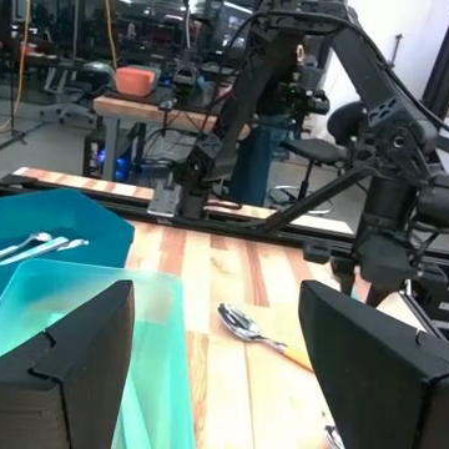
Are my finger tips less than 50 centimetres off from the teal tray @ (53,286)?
yes
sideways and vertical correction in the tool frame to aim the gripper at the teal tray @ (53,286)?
15.9 centimetres to the left, 16.8 centimetres down
